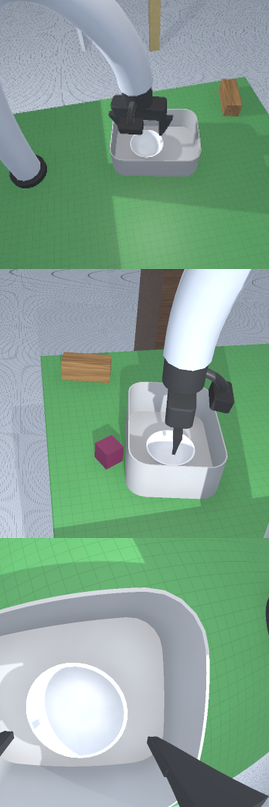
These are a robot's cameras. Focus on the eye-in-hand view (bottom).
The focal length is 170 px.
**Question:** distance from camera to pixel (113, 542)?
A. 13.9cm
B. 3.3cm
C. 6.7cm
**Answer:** A.

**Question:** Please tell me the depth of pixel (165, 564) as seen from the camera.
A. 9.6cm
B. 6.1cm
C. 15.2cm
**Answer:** C.

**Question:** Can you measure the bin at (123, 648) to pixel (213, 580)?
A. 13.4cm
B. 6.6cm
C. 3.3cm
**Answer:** A.

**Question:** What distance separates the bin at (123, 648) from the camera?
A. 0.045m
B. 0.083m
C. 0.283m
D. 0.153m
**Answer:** D.

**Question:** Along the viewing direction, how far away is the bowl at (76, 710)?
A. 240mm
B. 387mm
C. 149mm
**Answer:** C.

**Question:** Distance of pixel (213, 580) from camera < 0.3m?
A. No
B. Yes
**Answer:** B.

